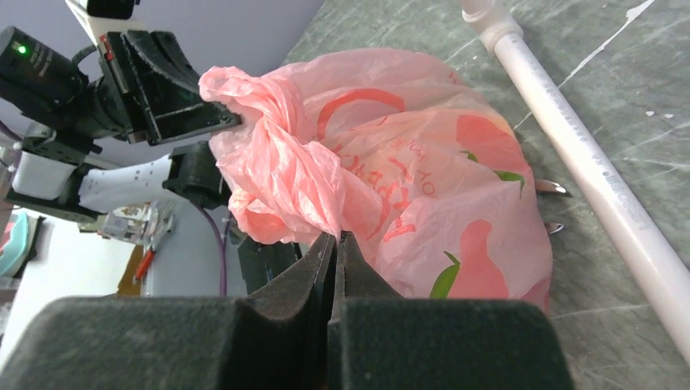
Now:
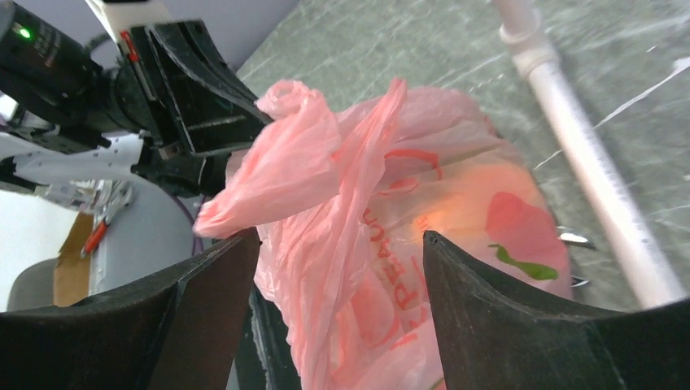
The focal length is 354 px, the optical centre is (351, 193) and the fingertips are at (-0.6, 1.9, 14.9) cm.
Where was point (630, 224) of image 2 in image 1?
[590, 160]
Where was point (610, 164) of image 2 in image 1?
[570, 111]
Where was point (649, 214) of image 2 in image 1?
[616, 154]
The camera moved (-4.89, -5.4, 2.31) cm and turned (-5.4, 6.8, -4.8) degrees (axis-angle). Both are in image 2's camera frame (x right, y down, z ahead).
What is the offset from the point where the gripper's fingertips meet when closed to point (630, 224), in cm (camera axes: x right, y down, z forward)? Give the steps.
Match in image 1: (590, 160)
Lens distortion: small
Without the rotation = (590, 160) rotated by (5.4, -6.8, 4.8) degrees = (538, 147)
Shift in x = 538 - 630 = -92 px
Pixels from centre = 538 - 351 = 187 px
Depth = (focal length · move right - pixels from centre · move ahead) / shift = (354 · (-4.89) - 187 · 2.31) / (-92) = (-1731.06 - 431.97) / (-92) = -2163.03 / (-92) = 23.5 cm
Right of the camera ≈ 18.8 cm
Down from the camera ≈ 2.1 cm
From the fingertips = (right, down, depth) - fingertips = (18.8, 2.1, 23.5) - (-0.6, 1.9, 14.9) = (19.4, 0.2, 8.6) cm
If I closed now, would that point be between the fingertips? no
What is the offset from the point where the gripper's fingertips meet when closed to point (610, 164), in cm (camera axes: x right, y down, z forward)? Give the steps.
Match in image 1: (570, 111)
Lens distortion: small
Without the rotation = (570, 111) rotated by (5.4, -6.8, 4.8) degrees = (527, 98)
Shift in x = 527 - 610 = -83 px
Pixels from centre = 527 - 351 = 176 px
Depth = (focal length · move right - pixels from centre · move ahead) / shift = (354 · (-4.89) - 176 · 2.31) / (-83) = (-1731.06 - 406.56) / (-83) = -2137.62 / (-83) = 25.8 cm
Right of the camera ≈ 19.1 cm
Down from the camera ≈ -2.1 cm
From the fingertips = (right, down, depth) - fingertips = (19.1, -2.1, 25.8) - (-0.6, 1.9, 14.9) = (19.7, -4.0, 10.9) cm
If I closed now, would that point be between the fingertips? no
